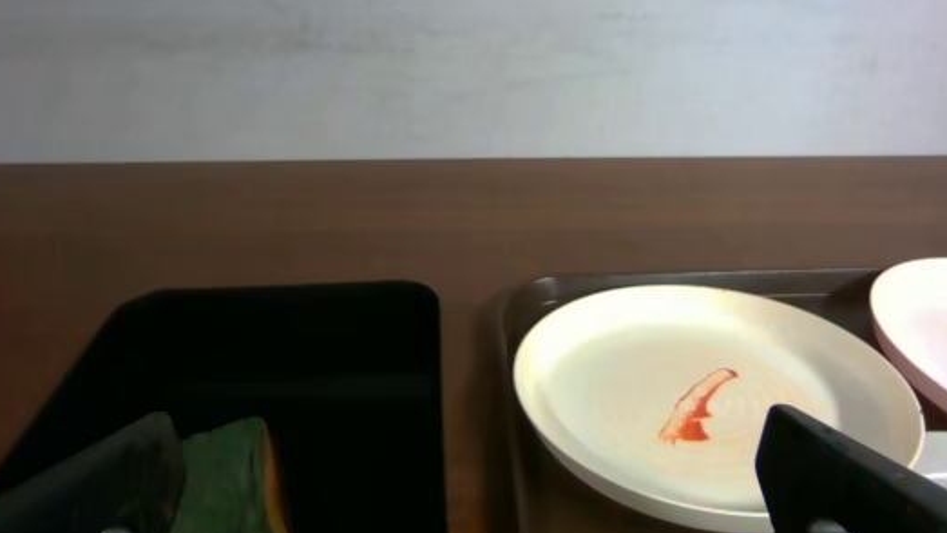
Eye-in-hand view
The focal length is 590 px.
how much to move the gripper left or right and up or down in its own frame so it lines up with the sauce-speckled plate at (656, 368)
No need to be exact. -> 10 centimeters to the right and 14 centimeters down
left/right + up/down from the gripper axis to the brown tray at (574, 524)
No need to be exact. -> 5 centimeters to the right and 16 centimeters down
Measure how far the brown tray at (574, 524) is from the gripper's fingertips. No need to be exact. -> 20 centimeters
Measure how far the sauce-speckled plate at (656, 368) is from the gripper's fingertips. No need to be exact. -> 26 centimeters
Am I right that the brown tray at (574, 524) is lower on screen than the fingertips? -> yes
